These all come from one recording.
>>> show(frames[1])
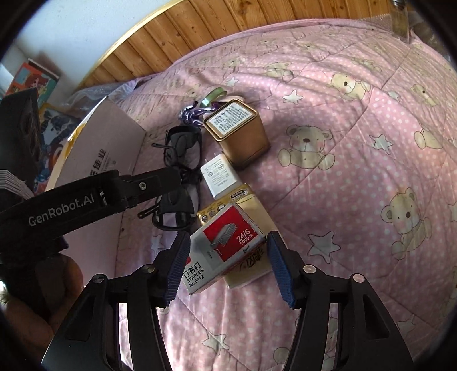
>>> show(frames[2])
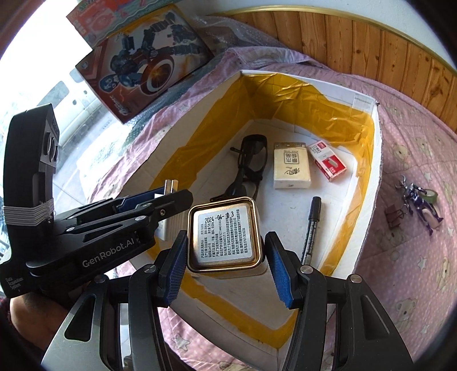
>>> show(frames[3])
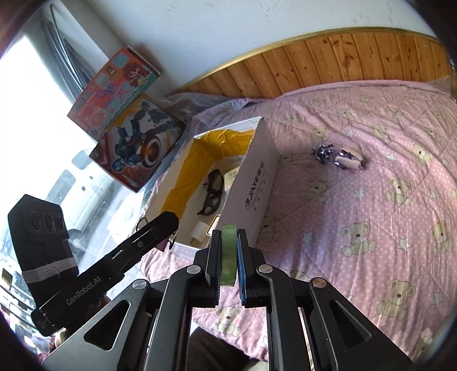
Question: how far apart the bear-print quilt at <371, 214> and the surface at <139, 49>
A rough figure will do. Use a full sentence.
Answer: The bear-print quilt at <371, 214> and the surface at <139, 49> are 46 inches apart.

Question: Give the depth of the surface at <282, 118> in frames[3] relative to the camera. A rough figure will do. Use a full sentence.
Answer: By my estimate, the surface at <282, 118> in frames[3] is 21 inches from the camera.

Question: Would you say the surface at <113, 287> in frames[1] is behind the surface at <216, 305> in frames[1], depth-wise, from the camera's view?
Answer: no

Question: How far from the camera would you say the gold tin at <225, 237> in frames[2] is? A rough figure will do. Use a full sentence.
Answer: Seen from the camera, the gold tin at <225, 237> in frames[2] lies at a depth of 4 inches.

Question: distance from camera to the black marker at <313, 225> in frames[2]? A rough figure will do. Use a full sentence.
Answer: The black marker at <313, 225> in frames[2] sits 8 inches from the camera.

